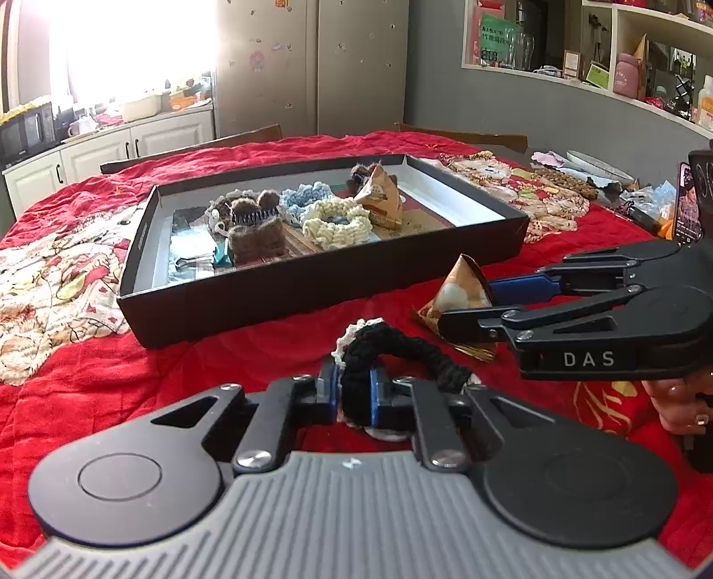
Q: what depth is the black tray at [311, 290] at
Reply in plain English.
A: Somewhere near 20.4 cm.
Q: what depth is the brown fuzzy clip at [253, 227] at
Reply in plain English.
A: Somewhere near 24.2 cm.
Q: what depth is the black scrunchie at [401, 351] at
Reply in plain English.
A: Somewhere near 15.3 cm.
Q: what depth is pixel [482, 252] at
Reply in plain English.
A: Somewhere near 25.4 cm.
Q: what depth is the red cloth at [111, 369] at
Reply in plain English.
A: Somewhere near 15.8 cm.
